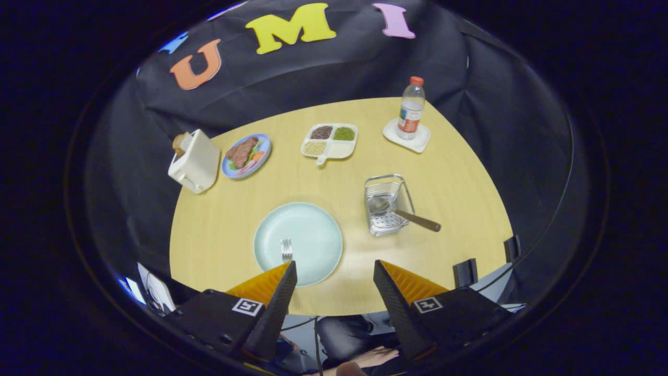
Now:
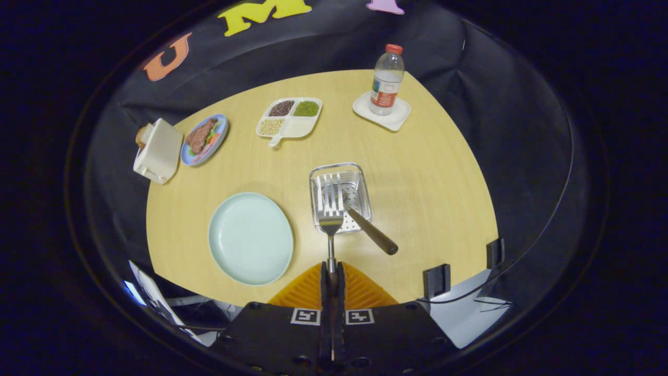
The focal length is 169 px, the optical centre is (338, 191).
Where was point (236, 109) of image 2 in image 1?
[276, 130]
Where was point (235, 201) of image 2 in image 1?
[285, 210]
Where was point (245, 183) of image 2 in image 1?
[293, 195]
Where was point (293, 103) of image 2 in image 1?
[331, 128]
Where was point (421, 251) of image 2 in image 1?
[450, 250]
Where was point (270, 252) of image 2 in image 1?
[319, 255]
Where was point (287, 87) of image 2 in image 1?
[323, 113]
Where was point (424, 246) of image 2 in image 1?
[451, 245]
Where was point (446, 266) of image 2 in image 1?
[473, 260]
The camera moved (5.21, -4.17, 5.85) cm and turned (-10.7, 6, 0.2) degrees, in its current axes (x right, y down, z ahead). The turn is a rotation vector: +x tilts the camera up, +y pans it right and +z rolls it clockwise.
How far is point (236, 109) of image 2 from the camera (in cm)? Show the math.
Same point in image 1: (276, 130)
Lens distortion: too large to triangulate
Depth: about 43.1 cm
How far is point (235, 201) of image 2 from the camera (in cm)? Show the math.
Same point in image 1: (285, 210)
Lens distortion: too large to triangulate
Depth: about 29.6 cm
